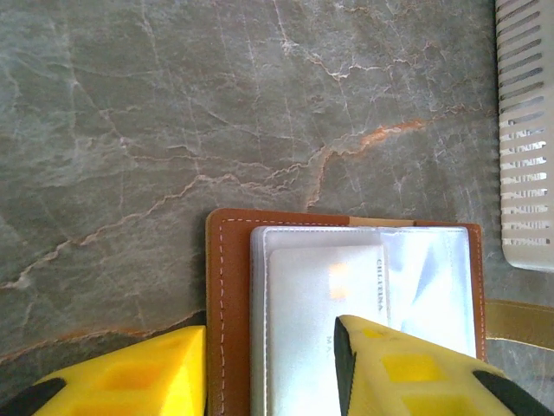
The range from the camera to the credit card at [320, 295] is 10.5 centimetres.
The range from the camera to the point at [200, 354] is 7.8 centimetres.
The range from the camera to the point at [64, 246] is 7.8 centimetres.
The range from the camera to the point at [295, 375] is 9.8 centimetres.
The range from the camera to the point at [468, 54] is 21.4 centimetres.
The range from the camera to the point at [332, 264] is 10.9 centimetres.
